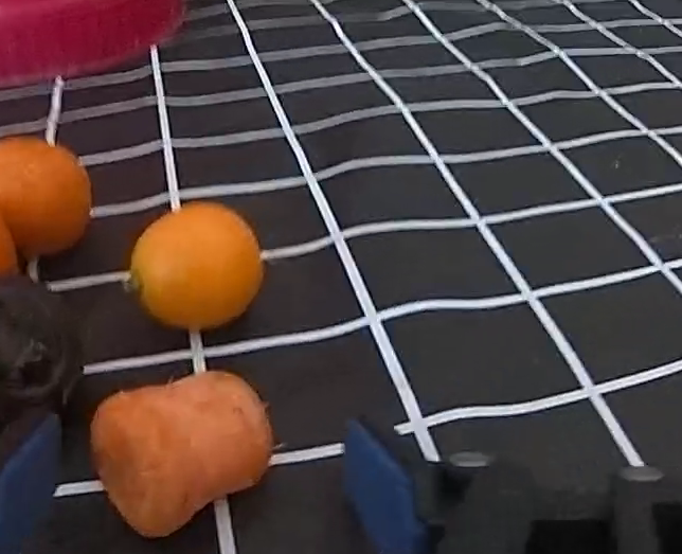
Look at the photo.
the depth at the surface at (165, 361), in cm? 19.1 cm.
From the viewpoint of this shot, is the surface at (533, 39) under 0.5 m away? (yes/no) Yes.
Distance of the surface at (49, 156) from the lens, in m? 0.212 m.
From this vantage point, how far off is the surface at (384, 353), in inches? 7.6 in.
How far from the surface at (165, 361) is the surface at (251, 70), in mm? 185 mm.
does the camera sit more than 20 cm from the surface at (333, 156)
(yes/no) Yes.
